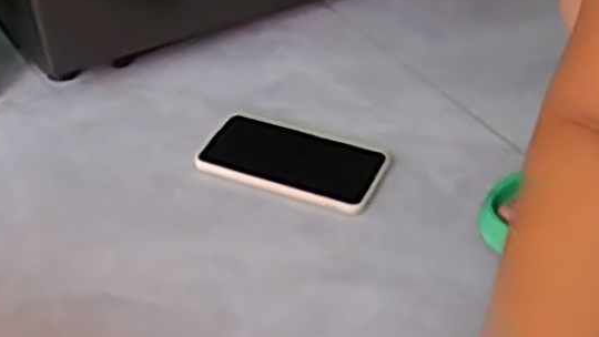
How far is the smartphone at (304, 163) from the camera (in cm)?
78.5
